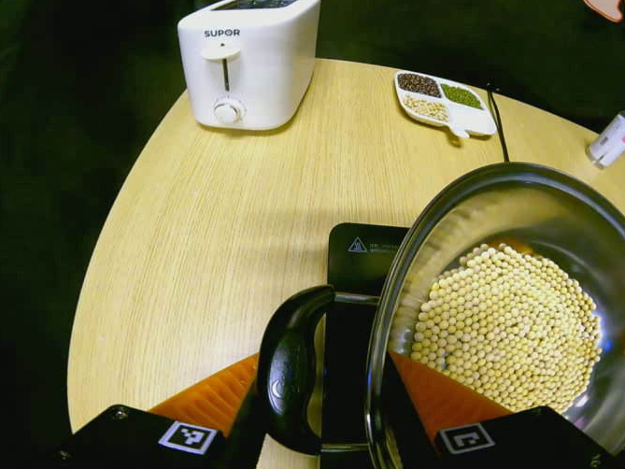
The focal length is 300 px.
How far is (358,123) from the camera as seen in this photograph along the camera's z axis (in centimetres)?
34.8

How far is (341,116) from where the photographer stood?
0.354 m

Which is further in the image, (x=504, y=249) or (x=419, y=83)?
(x=419, y=83)

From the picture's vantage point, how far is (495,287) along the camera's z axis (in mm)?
183

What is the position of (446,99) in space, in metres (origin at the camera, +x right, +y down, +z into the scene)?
(0.200, -0.233, 0.376)

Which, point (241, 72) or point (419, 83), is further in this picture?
point (419, 83)

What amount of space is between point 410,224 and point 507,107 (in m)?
0.400

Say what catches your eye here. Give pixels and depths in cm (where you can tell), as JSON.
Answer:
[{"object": "white toaster", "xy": [250, 61], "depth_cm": 22.6}, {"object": "round wooden table", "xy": [199, 219], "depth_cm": 26.6}, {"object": "black cord", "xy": [504, 144]}, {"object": "small bottle", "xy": [617, 136]}, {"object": "steel pot", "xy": [545, 208], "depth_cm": 17.3}, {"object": "black induction cooktop", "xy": [360, 251], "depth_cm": 20.1}]

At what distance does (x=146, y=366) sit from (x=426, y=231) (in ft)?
0.773

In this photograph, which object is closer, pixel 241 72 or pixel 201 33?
pixel 201 33

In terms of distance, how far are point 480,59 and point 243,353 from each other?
0.635 meters

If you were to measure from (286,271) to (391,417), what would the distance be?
170mm

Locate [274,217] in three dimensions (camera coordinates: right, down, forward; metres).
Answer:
(-0.035, -0.018, 0.272)

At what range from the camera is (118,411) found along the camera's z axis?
6.5 cm

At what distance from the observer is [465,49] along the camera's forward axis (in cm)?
39.6

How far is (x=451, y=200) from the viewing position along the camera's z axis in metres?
0.143

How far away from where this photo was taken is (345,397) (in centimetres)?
15.0

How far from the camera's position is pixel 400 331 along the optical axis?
0.550 feet
